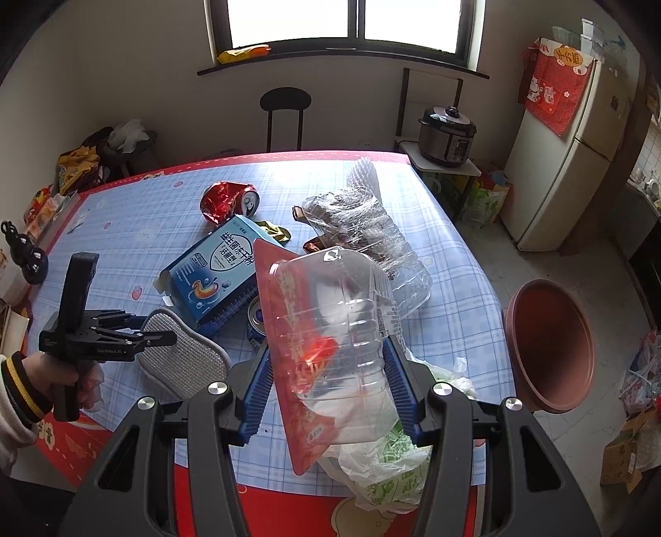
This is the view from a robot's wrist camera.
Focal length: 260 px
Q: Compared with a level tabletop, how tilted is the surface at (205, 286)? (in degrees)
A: 1
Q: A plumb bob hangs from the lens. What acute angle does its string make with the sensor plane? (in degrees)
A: 53
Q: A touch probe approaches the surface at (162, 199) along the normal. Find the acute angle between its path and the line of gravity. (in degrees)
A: 0
